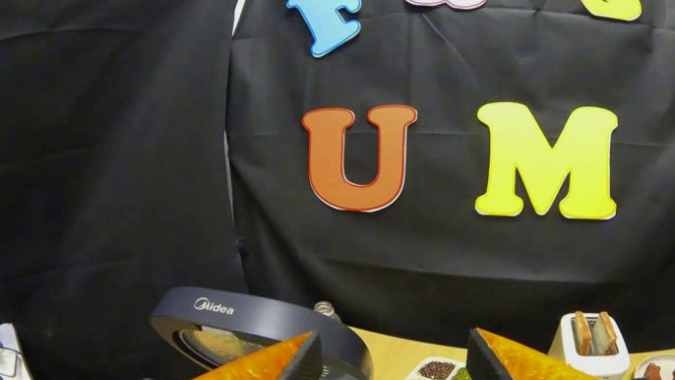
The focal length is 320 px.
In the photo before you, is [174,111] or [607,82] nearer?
[607,82]

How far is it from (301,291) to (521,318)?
2.015 ft

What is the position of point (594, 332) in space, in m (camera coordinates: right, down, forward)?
(0.422, 0.281, 0.347)

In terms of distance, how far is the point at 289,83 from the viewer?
82.8 centimetres

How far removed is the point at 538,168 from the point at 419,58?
1.331ft

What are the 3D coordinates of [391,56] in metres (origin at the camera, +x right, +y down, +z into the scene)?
(0.117, -0.376, 0.707)

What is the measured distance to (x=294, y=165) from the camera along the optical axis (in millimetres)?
837

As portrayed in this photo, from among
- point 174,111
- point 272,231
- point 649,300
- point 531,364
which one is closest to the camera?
point 531,364

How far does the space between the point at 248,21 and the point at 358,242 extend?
2.779 feet

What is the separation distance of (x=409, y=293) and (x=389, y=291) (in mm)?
53

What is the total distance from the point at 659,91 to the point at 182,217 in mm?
1301

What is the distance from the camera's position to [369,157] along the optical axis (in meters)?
0.753

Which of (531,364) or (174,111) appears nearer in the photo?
(531,364)

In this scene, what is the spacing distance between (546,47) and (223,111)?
2.883 ft

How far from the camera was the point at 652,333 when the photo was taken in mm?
394

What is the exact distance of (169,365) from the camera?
74.6 centimetres

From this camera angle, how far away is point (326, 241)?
2.662 feet

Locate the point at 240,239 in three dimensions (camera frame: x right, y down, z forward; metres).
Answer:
(-0.306, 0.169, 0.937)

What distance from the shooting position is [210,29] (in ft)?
2.584

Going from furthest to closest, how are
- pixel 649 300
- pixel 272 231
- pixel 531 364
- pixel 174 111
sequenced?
pixel 272 231 → pixel 174 111 → pixel 649 300 → pixel 531 364

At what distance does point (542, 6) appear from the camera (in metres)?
0.509

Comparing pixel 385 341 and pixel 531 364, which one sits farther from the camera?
pixel 385 341

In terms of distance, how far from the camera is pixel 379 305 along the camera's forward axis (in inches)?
29.67
